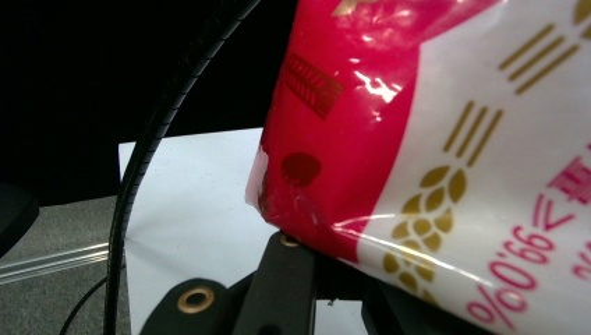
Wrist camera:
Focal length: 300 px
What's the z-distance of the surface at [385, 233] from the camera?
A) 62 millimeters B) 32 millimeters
A)
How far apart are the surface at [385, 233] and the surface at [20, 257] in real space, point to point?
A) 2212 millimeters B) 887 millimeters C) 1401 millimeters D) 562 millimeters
C)
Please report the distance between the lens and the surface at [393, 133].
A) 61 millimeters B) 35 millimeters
A)
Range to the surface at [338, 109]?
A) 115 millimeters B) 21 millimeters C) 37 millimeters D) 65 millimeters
D)
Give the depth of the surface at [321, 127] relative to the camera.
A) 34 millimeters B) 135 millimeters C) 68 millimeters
C)
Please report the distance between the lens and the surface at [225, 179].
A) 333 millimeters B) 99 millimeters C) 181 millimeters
A)
